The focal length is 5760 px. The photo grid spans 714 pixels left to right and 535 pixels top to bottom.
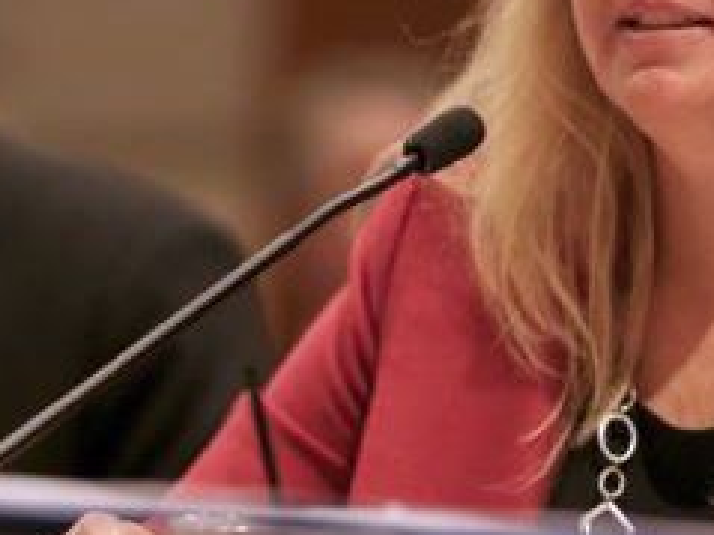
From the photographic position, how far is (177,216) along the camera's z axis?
6.73m

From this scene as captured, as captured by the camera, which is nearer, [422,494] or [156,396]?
[422,494]

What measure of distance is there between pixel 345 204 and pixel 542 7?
645 millimetres

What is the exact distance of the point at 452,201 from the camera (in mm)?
5188

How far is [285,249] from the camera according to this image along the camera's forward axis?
178 inches

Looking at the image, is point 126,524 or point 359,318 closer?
point 126,524

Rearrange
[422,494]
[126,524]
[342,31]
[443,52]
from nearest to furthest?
[126,524], [422,494], [443,52], [342,31]

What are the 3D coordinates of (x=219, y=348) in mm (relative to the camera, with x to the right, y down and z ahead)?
(-152, 89, 6382)

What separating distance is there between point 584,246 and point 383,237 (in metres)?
0.27

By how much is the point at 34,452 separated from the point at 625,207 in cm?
154

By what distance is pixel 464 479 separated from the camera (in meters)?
4.74

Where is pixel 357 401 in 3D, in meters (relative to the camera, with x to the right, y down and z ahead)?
(0.00, 0.12, 5.05)

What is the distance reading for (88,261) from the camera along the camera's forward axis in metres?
6.63

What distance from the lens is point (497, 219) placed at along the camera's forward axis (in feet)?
16.5

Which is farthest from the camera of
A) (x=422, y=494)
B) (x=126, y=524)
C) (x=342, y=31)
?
(x=342, y=31)

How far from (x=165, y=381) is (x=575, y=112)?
1.33 meters

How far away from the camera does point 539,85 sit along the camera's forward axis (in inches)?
200

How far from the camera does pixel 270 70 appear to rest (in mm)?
13477

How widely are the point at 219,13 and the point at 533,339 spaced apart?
30.8 ft

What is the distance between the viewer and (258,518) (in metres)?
3.17

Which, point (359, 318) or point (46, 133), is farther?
point (46, 133)

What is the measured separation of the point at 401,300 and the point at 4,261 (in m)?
1.70

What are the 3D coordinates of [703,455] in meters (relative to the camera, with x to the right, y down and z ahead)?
(0.28, 0.15, 4.61)
